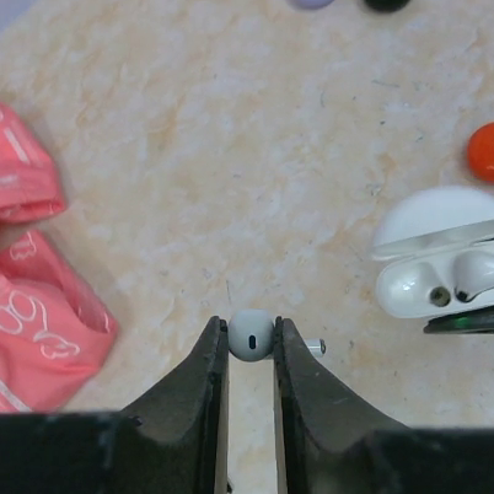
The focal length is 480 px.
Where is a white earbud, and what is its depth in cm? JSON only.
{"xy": [250, 331], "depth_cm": 14.1}
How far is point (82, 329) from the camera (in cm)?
36.0
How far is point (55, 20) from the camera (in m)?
0.524
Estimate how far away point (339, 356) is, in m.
0.363
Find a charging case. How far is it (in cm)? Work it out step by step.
Position in the image: (440, 223)
Endpoints: (436, 189), (458, 311)
Span in pixels = √((458 − 436)² + (311 − 189)²) = 124 px
Physical span ≈ 4.0 cm
Distance from the camera = focal length × physical span ÷ span in pixels = 480 × 4.0 ÷ 124 = 15.5 cm
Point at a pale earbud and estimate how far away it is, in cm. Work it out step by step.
Position in the image: (482, 272)
Endpoints: (469, 251), (489, 289)
Span in pixels = √((489 − 469)² + (289 − 251)²) = 43 px
Physical span ≈ 1.3 cm
Distance from the camera = focal length × physical span ÷ span in pixels = 480 × 1.3 ÷ 43 = 14.5 cm
